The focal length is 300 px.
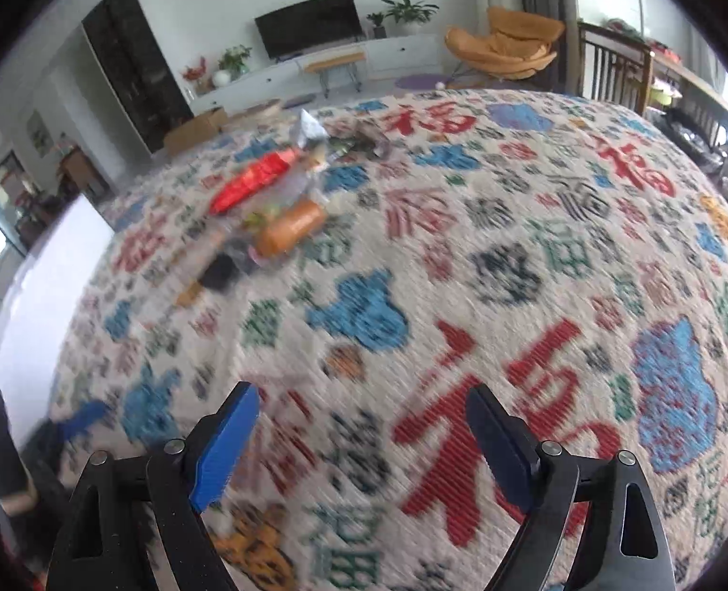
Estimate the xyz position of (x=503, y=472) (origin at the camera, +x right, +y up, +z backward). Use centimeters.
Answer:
(4.2, -5.2, -7.0)

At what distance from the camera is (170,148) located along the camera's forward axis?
2112 mm

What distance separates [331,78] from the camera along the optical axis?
6.453 feet

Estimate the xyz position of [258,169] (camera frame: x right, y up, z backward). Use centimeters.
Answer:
(-10.6, 12.8, -26.6)

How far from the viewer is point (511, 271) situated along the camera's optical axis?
166mm

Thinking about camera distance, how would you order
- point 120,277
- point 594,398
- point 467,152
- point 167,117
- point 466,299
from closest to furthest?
point 594,398 → point 466,299 → point 467,152 → point 120,277 → point 167,117

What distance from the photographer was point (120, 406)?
168 mm

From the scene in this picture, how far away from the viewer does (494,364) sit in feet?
0.450

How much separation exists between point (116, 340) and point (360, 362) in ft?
0.813

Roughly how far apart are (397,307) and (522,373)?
0.259 ft

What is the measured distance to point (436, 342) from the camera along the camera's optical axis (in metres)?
0.151

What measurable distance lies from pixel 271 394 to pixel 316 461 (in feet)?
0.151

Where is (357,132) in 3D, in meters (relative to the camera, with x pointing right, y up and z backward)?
(-0.007, 0.189, -0.305)

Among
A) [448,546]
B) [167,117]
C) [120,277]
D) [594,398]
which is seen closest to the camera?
[448,546]

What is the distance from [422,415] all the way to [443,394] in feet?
0.049

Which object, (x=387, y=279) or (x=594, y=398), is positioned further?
(x=387, y=279)

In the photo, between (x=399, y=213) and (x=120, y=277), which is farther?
(x=120, y=277)

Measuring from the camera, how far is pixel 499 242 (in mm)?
179

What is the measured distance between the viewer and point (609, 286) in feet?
0.471

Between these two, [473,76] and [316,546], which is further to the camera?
[473,76]

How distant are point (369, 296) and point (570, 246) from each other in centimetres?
14.2

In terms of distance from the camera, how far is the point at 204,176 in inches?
14.14

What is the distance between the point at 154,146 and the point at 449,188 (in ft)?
11.774
